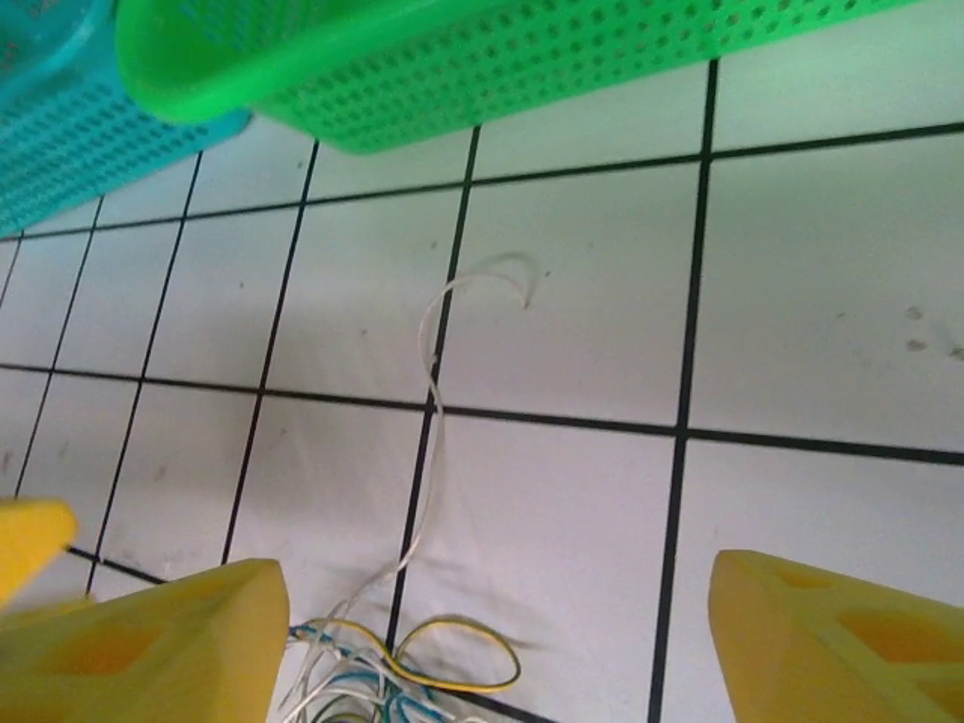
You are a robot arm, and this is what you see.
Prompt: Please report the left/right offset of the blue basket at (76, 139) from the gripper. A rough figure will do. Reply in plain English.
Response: My estimate is 23 cm to the left.

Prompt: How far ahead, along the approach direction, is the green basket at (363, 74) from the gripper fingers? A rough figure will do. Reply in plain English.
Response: Close to 17 cm.

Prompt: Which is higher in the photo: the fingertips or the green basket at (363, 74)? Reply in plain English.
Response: The green basket at (363, 74) is higher in the photo.

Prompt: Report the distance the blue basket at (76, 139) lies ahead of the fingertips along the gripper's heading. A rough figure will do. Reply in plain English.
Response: Still 28 cm.

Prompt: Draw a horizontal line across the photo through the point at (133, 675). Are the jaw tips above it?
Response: Yes.

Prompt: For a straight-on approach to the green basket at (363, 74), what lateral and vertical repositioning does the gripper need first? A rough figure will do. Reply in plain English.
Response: Move 5 cm to the left and 7 cm up.

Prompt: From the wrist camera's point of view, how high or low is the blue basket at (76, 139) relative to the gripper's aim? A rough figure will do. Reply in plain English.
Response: A correction of 4 cm up.

